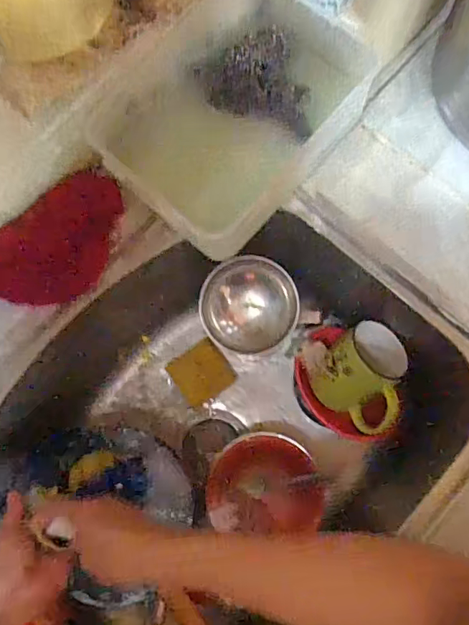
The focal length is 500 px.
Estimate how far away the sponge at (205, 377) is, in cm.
73.1
